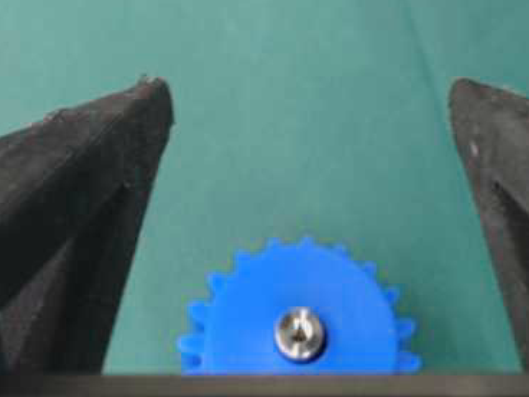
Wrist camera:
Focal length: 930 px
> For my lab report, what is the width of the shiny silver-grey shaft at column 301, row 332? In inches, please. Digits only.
0.5
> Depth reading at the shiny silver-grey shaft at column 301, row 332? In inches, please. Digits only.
9.2
